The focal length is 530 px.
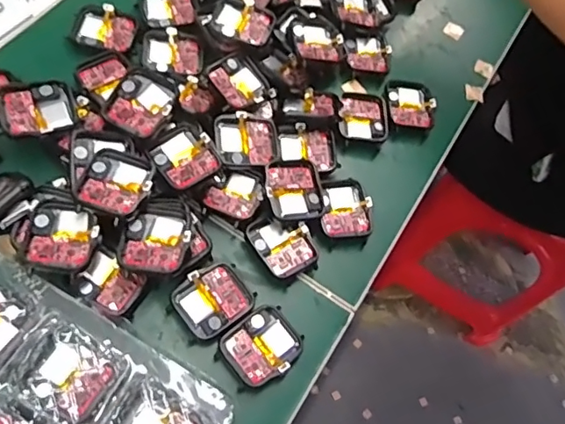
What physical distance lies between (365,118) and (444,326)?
33.20 inches

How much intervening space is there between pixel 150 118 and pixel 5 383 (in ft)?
0.556

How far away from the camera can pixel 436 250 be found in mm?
1224

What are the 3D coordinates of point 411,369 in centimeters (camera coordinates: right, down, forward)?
(26.3, 32.1, 105.7)

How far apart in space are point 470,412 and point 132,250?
0.960 metres

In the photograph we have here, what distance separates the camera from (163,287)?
317mm

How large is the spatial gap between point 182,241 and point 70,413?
0.350 feet

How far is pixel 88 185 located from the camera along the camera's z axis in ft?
0.981

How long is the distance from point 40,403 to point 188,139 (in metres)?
0.174

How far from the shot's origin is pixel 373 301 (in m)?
1.114

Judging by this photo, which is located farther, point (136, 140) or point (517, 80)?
point (517, 80)

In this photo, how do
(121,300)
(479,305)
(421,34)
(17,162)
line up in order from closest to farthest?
1. (121,300)
2. (17,162)
3. (421,34)
4. (479,305)

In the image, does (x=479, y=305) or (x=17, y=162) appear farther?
(x=479, y=305)

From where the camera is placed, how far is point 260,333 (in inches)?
12.07

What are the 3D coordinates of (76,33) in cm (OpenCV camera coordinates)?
(-14.3, -12.4, 37.5)

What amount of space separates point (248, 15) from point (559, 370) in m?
1.085

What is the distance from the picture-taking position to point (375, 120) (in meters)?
0.393

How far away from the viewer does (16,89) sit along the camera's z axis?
324 mm

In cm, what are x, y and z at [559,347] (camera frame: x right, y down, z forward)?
(61.7, 30.2, 115.5)

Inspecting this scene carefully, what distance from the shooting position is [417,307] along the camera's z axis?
1130 mm

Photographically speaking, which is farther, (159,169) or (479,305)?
(479,305)

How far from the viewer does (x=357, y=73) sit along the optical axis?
41.4cm

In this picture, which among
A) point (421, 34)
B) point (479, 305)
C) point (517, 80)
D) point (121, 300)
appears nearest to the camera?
point (121, 300)
